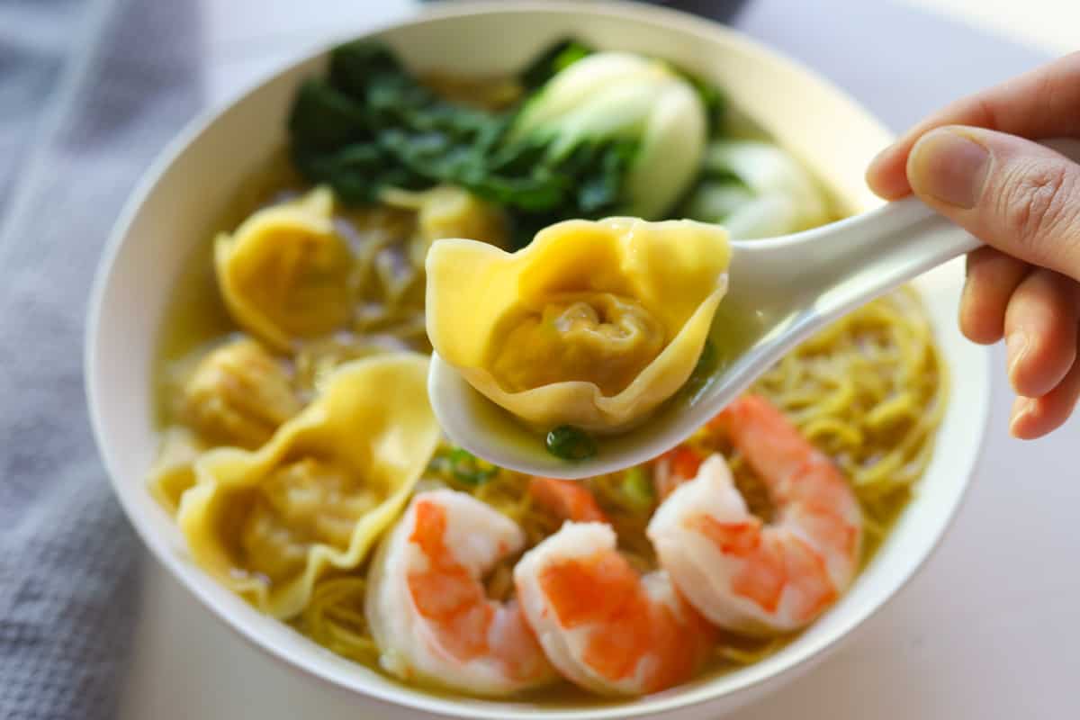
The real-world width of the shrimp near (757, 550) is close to 0.04 metres.
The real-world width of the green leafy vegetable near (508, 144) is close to 0.04 metres.
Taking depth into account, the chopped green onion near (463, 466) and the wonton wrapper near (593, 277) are 0.07 metres apart.
